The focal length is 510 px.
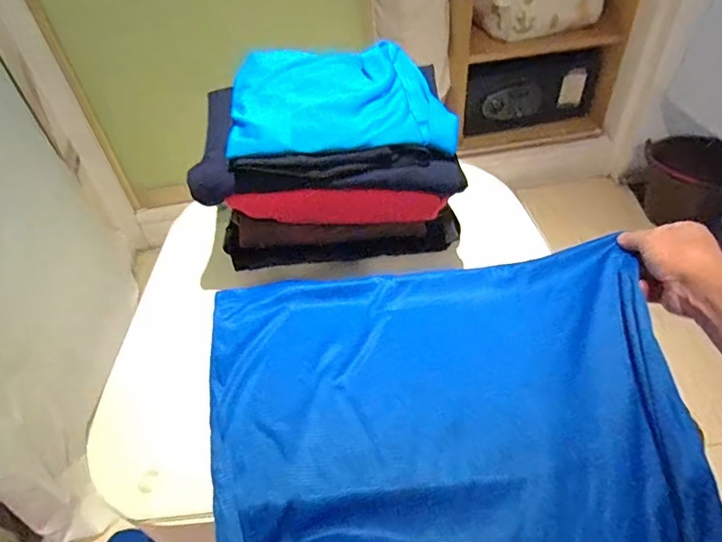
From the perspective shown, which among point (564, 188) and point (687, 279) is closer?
point (687, 279)

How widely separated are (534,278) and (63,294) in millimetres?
962

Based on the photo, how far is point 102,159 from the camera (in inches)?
55.42

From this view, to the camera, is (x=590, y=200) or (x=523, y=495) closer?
(x=523, y=495)

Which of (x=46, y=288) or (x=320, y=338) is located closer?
(x=320, y=338)

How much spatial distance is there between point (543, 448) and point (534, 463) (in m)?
0.017

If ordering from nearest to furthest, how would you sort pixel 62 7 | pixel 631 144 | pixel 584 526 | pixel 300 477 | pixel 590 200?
pixel 584 526 < pixel 300 477 < pixel 62 7 < pixel 631 144 < pixel 590 200

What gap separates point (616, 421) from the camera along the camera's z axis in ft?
1.584

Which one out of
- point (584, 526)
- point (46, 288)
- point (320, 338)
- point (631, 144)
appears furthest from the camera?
point (631, 144)

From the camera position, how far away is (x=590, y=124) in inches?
65.25

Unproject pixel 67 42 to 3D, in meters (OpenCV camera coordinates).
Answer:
(-0.710, -0.552, 1.237)

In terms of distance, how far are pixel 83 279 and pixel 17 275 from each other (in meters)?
0.246

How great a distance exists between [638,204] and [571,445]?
1.381m

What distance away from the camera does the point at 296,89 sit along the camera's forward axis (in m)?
0.631

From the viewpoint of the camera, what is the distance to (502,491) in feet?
1.588

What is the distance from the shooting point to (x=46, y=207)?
3.615 ft

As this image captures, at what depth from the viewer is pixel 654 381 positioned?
475 mm

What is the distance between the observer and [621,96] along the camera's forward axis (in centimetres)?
155.7

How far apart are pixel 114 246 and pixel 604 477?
1.321m

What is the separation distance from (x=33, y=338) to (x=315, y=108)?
2.451ft

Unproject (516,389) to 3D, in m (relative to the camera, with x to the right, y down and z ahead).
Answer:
(0.164, 0.125, 0.539)

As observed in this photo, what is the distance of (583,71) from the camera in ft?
5.200

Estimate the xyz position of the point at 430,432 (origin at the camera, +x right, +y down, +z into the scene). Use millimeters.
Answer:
(72, 167, 528)
